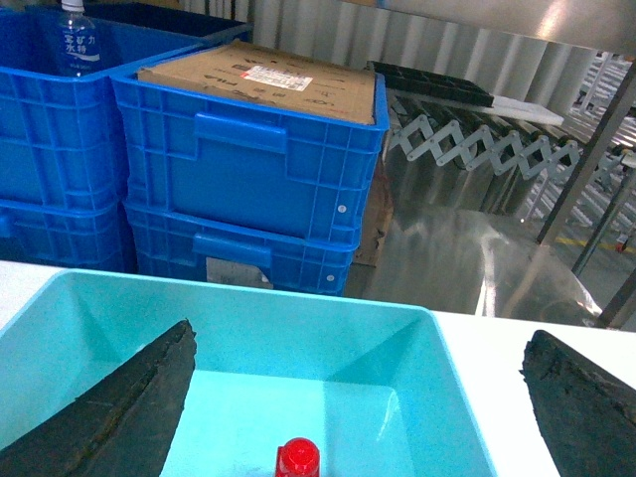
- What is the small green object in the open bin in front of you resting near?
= It's red, not green, and it's near the bin's bottom edge in view.
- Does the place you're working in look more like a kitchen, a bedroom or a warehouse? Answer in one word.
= Warehouse
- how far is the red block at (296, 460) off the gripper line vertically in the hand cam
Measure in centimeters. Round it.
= 19 down
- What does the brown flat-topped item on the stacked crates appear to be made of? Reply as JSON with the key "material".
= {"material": "cardboard"}
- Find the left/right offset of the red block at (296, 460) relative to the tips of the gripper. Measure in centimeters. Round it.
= 3 left
